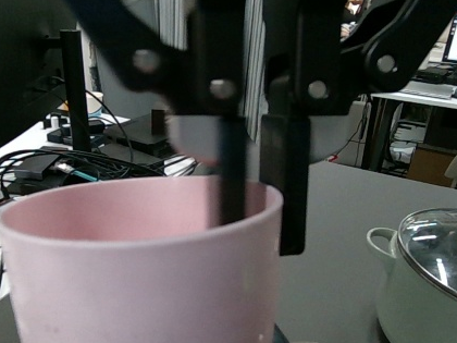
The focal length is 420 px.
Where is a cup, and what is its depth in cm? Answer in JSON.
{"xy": [143, 304], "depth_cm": 7.9}
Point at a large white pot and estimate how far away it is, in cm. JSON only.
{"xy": [443, 317], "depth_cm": 45.1}
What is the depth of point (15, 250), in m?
0.08
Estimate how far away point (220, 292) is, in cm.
8.5
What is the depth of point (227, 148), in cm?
11.8
